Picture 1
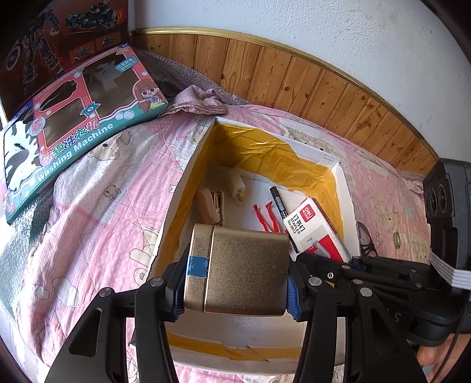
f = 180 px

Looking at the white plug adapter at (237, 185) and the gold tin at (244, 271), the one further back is the white plug adapter.
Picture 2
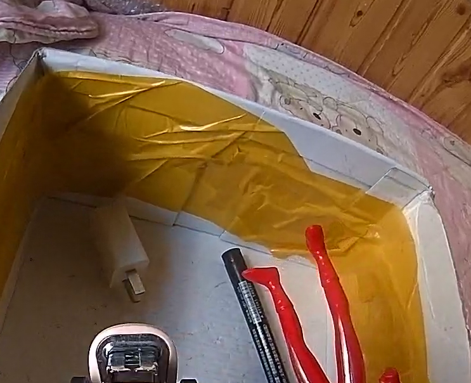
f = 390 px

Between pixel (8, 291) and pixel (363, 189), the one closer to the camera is pixel (8, 291).
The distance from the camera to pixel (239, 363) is 22.9 centimeters.
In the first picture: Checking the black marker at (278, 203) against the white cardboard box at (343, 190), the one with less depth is the white cardboard box.
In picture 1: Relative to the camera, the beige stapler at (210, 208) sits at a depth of 27.7 centimeters.
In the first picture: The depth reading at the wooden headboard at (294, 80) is 42.7 centimeters.
